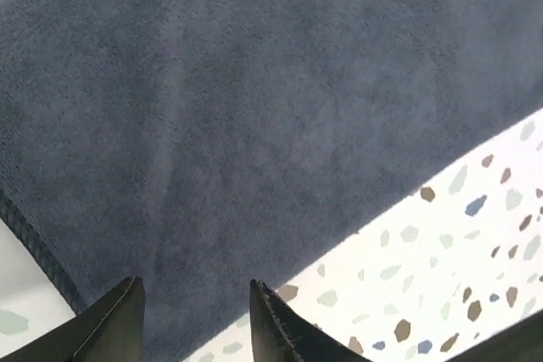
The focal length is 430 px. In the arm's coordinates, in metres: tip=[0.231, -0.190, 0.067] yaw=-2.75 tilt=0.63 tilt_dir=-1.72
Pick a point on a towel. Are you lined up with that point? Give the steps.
Towel: pixel (183, 120)
Spot straight below the gripper: (161, 241)
Gap right in the picture ~ 0.011 m
Gap up in the picture ~ 0.052 m
Picture right, in the arm's axes = (cos(yaw), sin(yaw)) = (cos(-2.75), sin(-2.75)) = (-0.924, -0.382)
Picture up, in the arm's axes = (-sin(yaw), cos(yaw)) = (0.382, -0.924)
Move = gap right * picture right + gap up * picture up = 0.011 * (-0.924, -0.382) + 0.052 * (0.382, -0.924) = (0.010, -0.052) m
New position = tip + move = (0.231, -0.190) + (0.010, -0.052) = (0.241, -0.242) m
Distance to move = sqrt(0.010**2 + (-0.052)**2) = 0.053 m
Lined up (within 0.02 m)? 0.053 >= 0.02, so no
